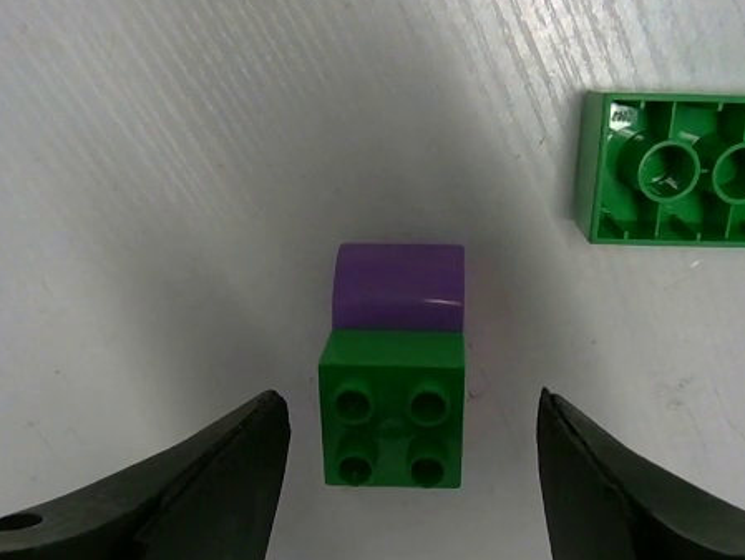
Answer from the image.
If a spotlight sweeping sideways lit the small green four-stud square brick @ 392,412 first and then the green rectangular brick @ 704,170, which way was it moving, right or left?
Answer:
Right.
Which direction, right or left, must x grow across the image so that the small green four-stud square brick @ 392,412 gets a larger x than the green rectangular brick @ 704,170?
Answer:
Left.
